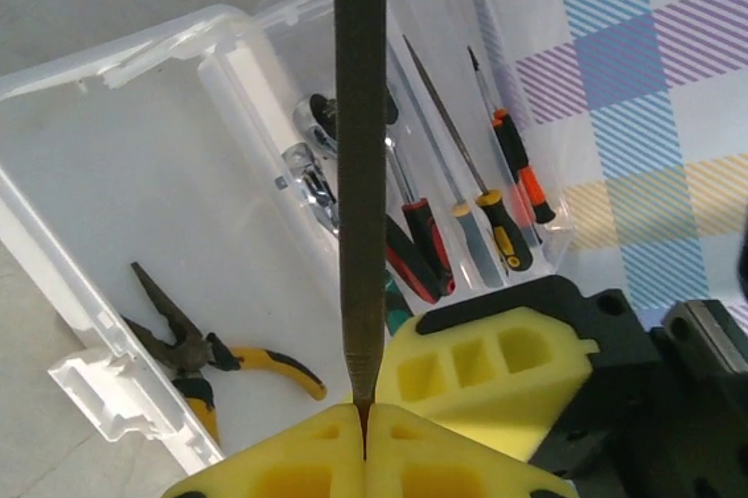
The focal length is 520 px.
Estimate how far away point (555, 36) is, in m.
0.640
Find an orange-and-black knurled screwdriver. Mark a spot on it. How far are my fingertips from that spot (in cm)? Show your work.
Where the fingertips would meet: at (365, 435), depth: about 9.3 cm
Orange-and-black knurled screwdriver: at (505, 128), depth: about 36.6 cm
Forward = object depth - fingertip depth = 36.6 - 9.3 = 27.3 cm
Right of the fingertips: about 10.1 cm
Down from the fingertips: about -11.4 cm
Total distance = sqrt(forward^2 + right^2 + down^2) = sqrt(27.3^2 + 10.1^2 + (-11.4)^2) = 31.3 cm
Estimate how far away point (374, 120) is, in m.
0.062
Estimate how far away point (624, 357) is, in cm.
10.5
